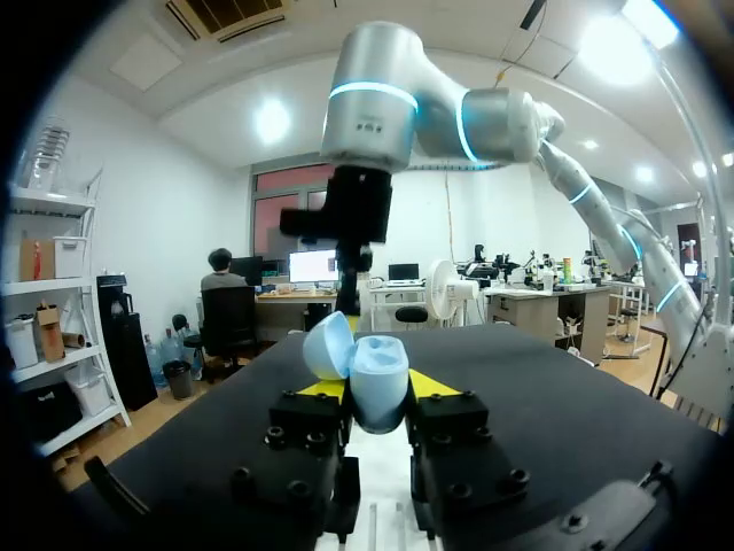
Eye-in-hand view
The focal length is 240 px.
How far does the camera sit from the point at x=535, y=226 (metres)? about 2.424 metres
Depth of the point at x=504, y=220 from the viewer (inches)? about 96.6 inches
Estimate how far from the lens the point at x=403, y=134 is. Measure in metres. about 0.201 metres
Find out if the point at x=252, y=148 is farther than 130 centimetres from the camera yes
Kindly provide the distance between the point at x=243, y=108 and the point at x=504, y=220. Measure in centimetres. about 302.4 centimetres
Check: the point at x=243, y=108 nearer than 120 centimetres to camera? no
